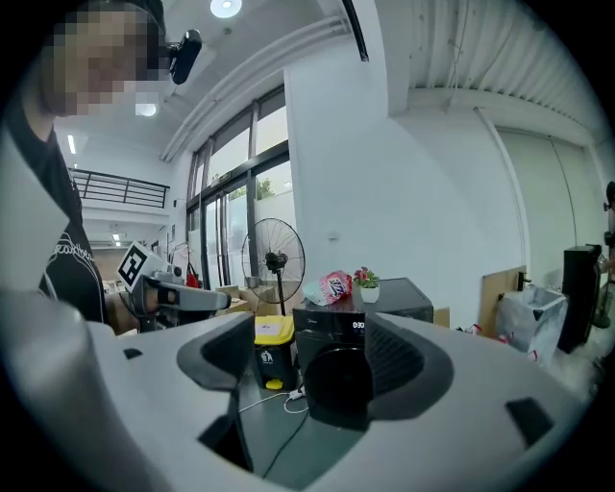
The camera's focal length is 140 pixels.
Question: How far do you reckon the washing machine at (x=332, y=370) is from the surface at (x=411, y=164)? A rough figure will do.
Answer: 1.6 meters or so.

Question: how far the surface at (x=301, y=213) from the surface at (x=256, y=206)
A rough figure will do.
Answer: 1.1 meters

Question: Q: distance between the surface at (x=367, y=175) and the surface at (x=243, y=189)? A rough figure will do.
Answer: Looks like 2.0 meters.

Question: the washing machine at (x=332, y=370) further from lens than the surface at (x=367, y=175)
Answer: No

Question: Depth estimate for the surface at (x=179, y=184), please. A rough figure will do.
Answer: Around 3.1 meters.

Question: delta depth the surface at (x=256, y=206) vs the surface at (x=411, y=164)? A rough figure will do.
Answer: By about 1.2 meters.

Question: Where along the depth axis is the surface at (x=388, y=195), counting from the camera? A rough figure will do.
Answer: It's about 1.1 meters away.

